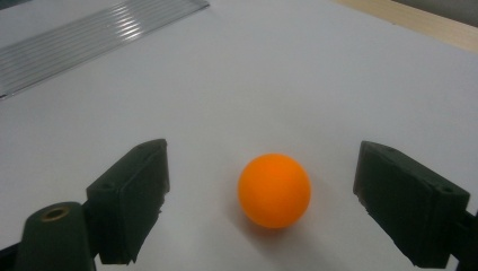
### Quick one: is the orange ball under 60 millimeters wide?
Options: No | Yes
Yes

